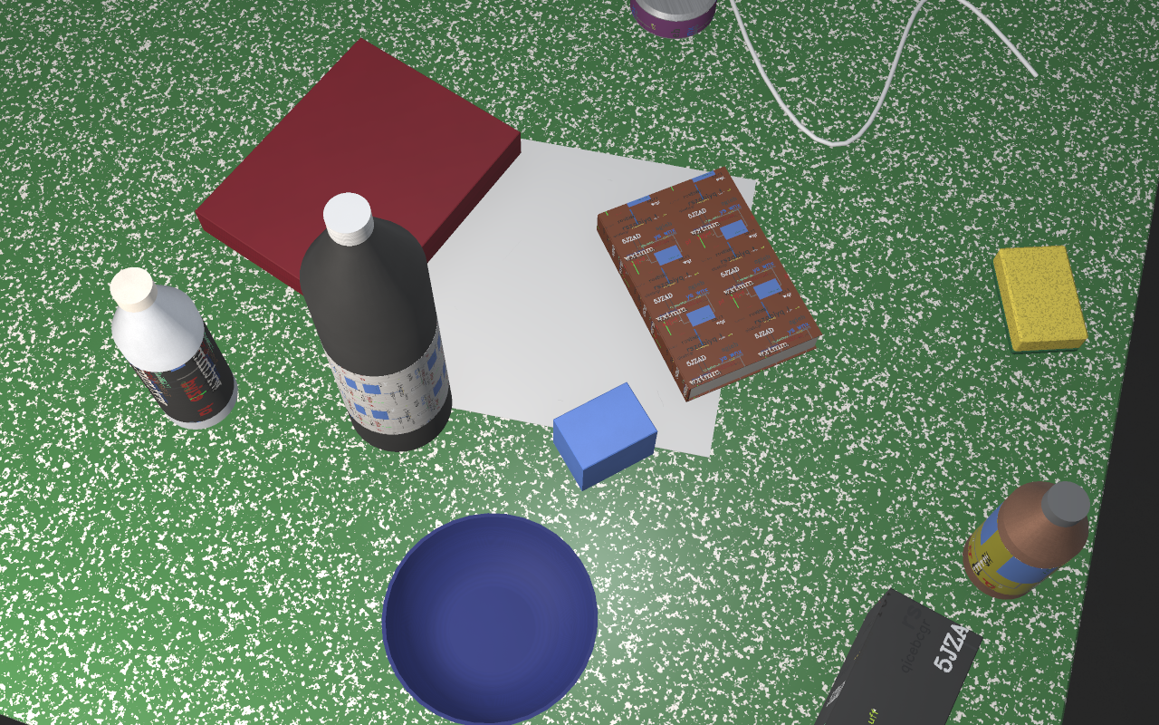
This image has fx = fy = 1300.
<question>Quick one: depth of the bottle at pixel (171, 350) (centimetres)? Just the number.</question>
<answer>97</answer>
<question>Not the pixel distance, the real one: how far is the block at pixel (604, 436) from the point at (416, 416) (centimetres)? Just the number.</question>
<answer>15</answer>
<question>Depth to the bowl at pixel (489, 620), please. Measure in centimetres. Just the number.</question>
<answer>103</answer>
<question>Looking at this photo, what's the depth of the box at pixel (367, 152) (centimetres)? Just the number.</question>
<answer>117</answer>
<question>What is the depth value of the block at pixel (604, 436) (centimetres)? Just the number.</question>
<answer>104</answer>
